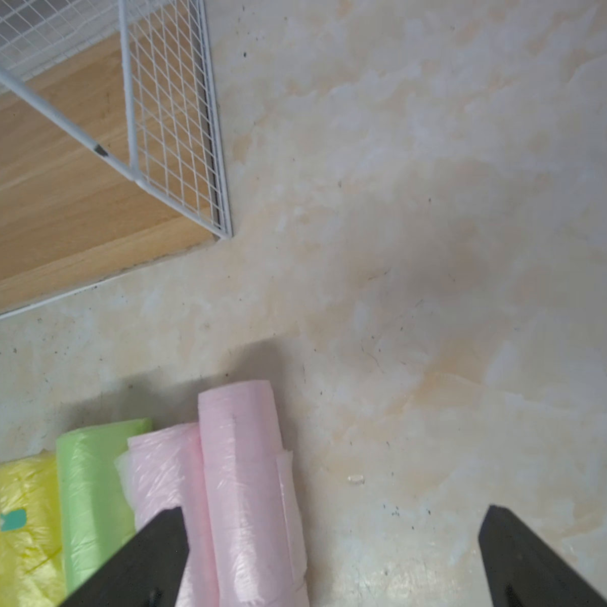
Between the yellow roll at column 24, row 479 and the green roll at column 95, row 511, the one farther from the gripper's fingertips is the yellow roll.
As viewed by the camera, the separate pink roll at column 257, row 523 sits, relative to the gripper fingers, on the left.
